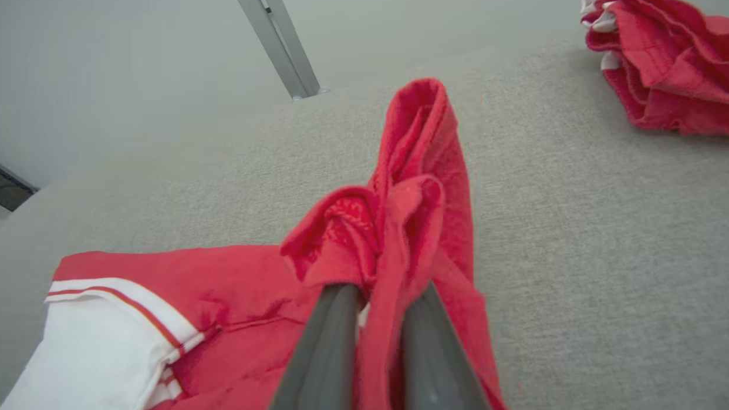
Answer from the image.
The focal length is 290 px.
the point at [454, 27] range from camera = 569mm.
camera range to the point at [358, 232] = 85mm.
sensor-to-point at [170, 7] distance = 545mm.
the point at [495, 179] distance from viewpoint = 194mm.
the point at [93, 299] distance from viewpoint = 202mm.
